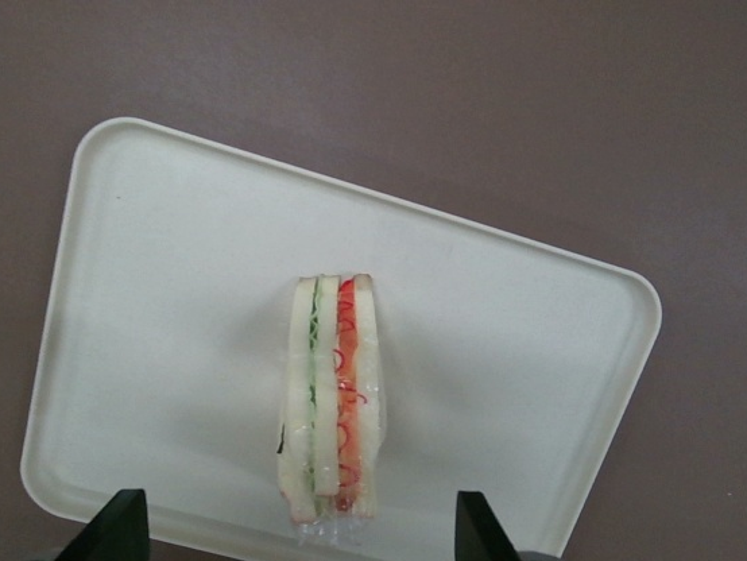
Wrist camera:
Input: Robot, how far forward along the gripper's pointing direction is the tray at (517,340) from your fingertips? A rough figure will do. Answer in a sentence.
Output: In the pointing direction, the distance still to close between the jaws and the tray at (517,340) is 19 cm.
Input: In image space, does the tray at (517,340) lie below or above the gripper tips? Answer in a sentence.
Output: The tray at (517,340) appears above the gripper tips in the image.
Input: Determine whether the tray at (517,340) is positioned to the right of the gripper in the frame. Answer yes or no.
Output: yes
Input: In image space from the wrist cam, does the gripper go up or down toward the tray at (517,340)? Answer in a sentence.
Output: Going by the hand-eye camera, the hand must shift toward the tray at (517,340) up.
